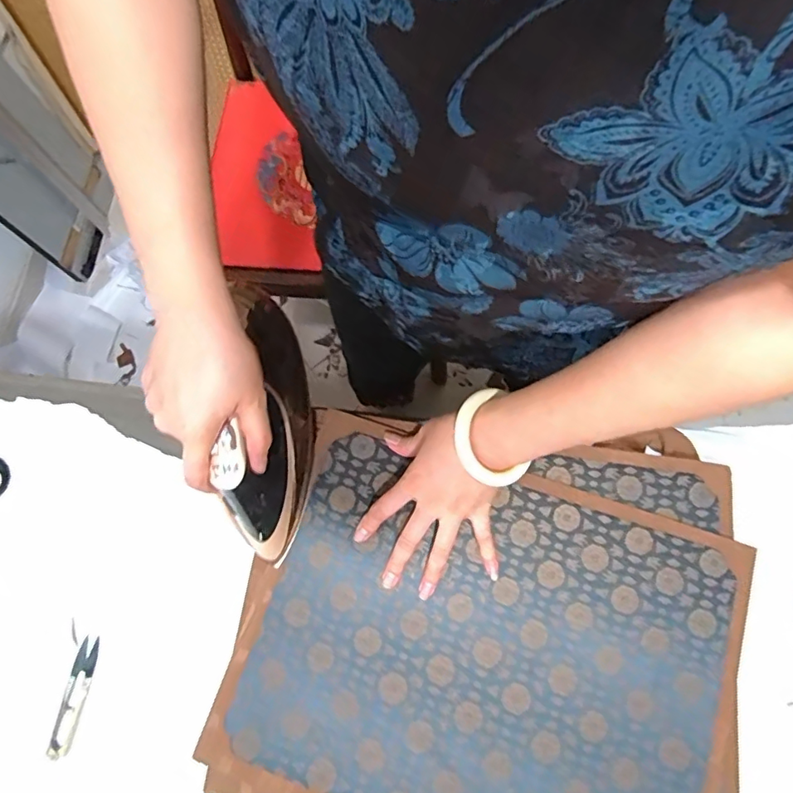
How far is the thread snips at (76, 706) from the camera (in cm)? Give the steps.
Edge pixels: (93, 637), (54, 760)
Real span ≈ 12.6 cm
Span in pixels = √((93 − 54)² + (760 − 637)²) = 129 px
Focal length ≈ 540 px
Depth = focal length × real span ÷ span in pixels = 540 × 12.6 ÷ 129 = 52.7 cm
